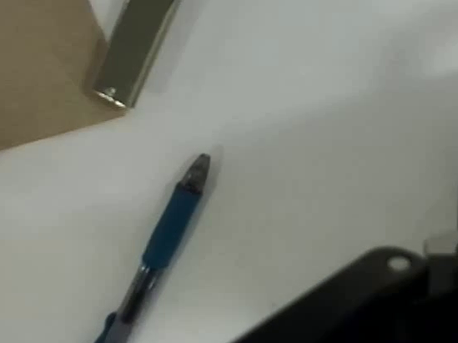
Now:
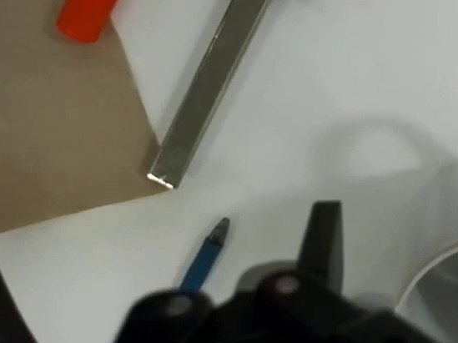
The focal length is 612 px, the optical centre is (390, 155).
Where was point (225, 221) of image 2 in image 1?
[204, 159]
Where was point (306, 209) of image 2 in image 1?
[319, 139]
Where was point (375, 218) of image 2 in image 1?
[418, 151]
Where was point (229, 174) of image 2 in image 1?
[208, 91]
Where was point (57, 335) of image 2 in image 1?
out of view
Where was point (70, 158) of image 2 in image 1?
out of view
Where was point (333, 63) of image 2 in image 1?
out of view
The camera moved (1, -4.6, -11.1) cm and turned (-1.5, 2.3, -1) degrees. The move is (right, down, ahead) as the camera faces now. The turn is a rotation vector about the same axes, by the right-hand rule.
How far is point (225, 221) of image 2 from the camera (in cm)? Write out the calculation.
Match in image 1: (204, 159)
Lens distortion: small
Without the rotation = (204, 159) rotated by (1.5, -2.3, 1) degrees = (177, 139)
Disparity in y = 139 - 221 = -82 px
Pixels from centre = 139 - 155 = -16 px
Depth = (focal length * move down - pixels from centre * move ahead) / disparity = (612 * (-4.6) - (-16) * (-11.1)) / (-82) = (-2815.2 - 177.6) / (-82) = -2992.8 / (-82) = 36.5 cm
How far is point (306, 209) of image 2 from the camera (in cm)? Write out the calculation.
Match in image 1: (319, 139)
Lens distortion: small
Without the rotation = (319, 139) rotated by (1.5, -2.3, 1) degrees = (294, 121)
Disparity in y = 121 - 209 = -88 px
Pixels from centre = 121 - 155 = -34 px
Depth = (focal length * move down - pixels from centre * move ahead) / disparity = (612 * (-4.6) - (-34) * (-11.1)) / (-88) = (-2815.2 - 377.4) / (-88) = -3192.6 / (-88) = 36.3 cm
